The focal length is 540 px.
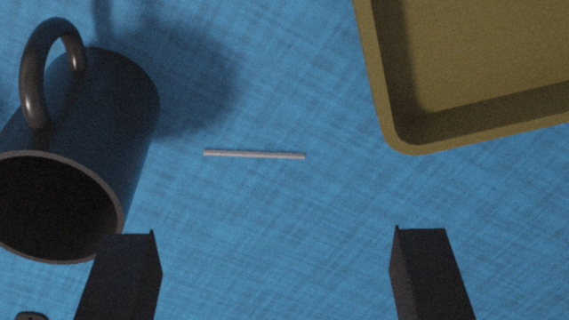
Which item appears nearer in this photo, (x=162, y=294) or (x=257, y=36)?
(x=257, y=36)

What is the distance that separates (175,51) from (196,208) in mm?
123

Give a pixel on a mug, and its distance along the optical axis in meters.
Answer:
[76, 132], 0.248 meters

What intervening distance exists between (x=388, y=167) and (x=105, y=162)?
0.20 m

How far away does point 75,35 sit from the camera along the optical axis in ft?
0.90

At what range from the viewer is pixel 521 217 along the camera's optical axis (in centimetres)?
39.8

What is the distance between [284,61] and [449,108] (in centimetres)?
10.8

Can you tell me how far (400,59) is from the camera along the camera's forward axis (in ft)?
1.04

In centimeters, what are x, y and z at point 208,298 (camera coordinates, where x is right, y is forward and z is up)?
(-6.3, 44.7, -11.5)

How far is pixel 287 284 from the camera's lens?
0.44m

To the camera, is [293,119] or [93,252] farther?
[293,119]

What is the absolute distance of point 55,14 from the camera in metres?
0.30

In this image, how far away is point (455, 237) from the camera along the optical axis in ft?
1.34

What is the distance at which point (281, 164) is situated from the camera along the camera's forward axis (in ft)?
1.20

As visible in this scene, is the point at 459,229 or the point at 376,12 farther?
the point at 459,229

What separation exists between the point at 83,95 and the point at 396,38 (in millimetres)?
173

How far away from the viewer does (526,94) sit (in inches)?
12.87

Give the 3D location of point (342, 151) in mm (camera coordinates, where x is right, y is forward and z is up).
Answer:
(39, 360, 6)
